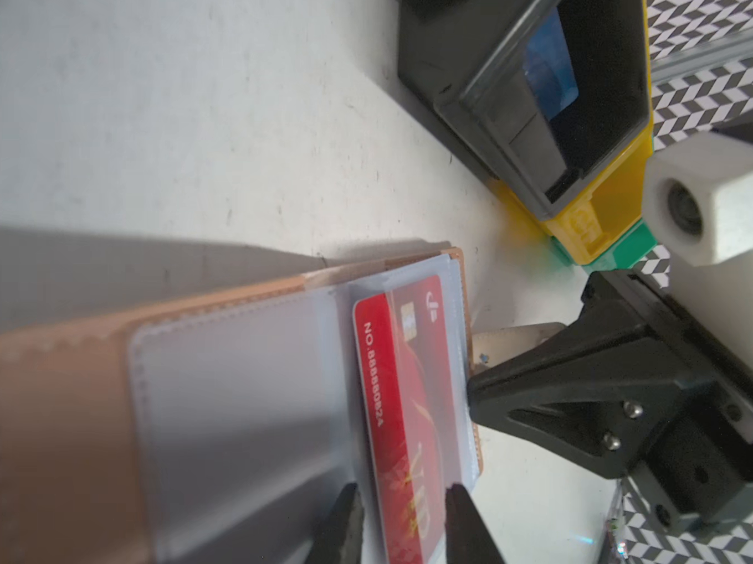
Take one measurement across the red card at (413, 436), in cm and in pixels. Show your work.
Actual span: about 8.8 cm
Edge pixels: (395, 289), (429, 556)
Span in the image = sqrt((429 - 395)^2 + (556 - 289)^2) = 269 px
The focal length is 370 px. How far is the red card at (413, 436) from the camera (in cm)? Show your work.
Depth = focal length * actual span / span in the image = 370 * 8.8 / 269 = 12.1 cm
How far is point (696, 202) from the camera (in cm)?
12.4
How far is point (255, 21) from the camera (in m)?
0.09
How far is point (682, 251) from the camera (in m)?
0.13
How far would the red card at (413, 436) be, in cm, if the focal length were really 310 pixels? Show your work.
Depth = focal length * actual span / span in the image = 310 * 8.8 / 269 = 10.1 cm
